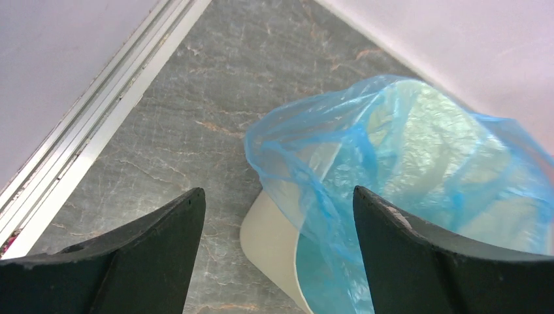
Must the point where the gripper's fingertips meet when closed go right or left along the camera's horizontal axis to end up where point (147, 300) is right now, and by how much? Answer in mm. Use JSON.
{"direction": "left", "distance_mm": 39}

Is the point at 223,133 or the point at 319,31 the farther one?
the point at 319,31

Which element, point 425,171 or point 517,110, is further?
point 517,110

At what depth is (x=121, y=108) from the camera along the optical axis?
0.406m

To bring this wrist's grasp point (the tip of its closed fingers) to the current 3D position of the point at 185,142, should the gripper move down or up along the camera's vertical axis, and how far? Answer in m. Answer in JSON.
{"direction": "up", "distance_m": 0.042}

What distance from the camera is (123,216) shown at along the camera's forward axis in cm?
37.1

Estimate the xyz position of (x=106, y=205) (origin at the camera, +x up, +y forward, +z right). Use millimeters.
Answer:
(-62, 367, -230)

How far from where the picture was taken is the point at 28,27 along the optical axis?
0.919ft

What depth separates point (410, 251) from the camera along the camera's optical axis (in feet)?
0.272

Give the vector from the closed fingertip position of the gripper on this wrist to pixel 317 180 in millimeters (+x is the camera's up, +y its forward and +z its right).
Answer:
(4, 38, 26)

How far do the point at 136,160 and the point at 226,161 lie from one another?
0.405ft

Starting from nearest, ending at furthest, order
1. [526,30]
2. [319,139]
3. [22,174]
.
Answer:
[319,139] < [22,174] < [526,30]

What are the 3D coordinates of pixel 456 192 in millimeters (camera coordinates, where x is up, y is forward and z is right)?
(-31, 253, 158)

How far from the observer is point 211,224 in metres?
0.405

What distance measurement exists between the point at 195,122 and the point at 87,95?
0.164m

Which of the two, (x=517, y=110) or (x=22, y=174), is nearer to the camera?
(x=22, y=174)

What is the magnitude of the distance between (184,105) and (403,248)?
40.0 centimetres

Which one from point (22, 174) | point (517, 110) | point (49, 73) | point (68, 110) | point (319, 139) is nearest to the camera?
point (319, 139)

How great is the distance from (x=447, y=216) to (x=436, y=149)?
6.7 cm

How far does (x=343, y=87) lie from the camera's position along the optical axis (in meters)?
0.528

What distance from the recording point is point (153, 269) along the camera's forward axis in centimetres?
8.9

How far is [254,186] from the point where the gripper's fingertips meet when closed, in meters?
0.291

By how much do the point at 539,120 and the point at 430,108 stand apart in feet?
1.898

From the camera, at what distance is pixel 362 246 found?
5.22 inches

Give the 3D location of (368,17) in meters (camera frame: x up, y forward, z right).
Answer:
(0.282, 0.566, 0.175)

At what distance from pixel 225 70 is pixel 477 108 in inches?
22.52

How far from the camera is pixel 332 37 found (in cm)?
54.3
